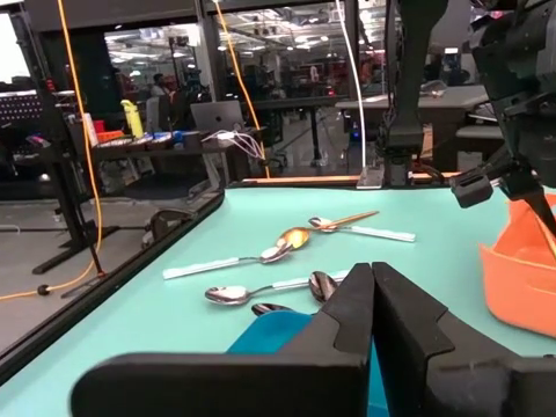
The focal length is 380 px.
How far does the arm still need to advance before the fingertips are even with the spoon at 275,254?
About 14.6 inches.
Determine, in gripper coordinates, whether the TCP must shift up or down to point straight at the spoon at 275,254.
Down.
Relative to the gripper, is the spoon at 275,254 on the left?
Yes.
